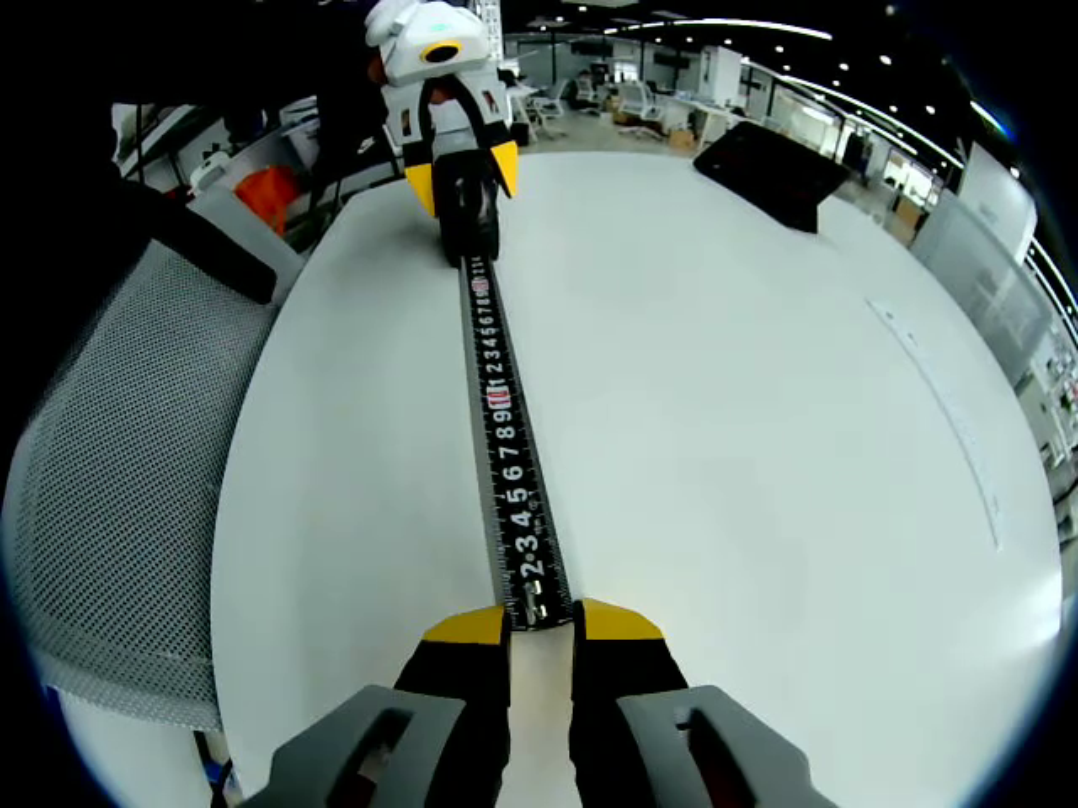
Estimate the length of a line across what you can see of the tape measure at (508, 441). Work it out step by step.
Real size ≈ 2.6 cm
Opposite edges: (477, 449), (532, 436)
Apparent size = √((532 − 477)² + (449 − 436)²) = 57 px
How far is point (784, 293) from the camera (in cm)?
22.9
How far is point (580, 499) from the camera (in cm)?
15.0
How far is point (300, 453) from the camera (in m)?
0.17
